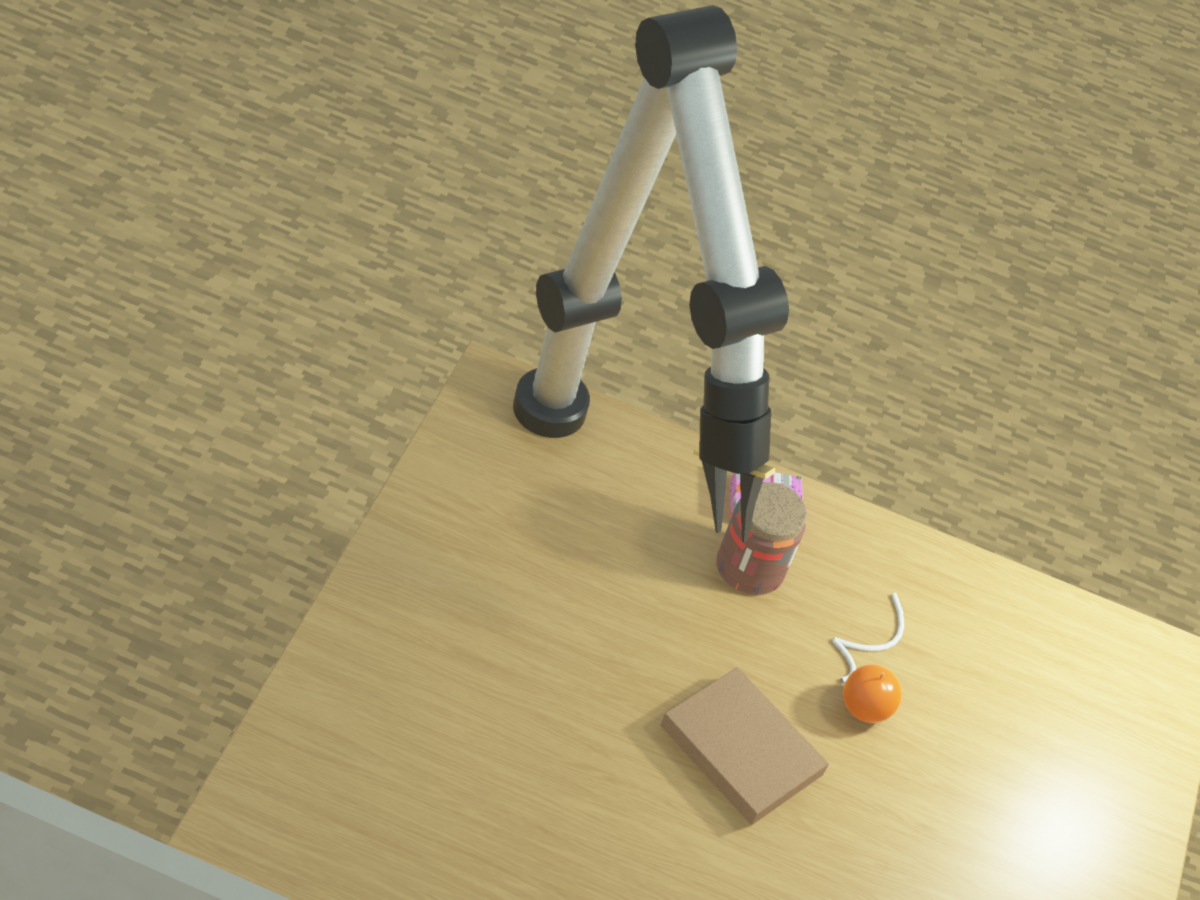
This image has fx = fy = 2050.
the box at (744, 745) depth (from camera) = 2.14 m
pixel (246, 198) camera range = 3.45 m
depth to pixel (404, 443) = 3.17 m
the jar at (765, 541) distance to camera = 2.23 m
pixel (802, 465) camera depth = 3.30 m
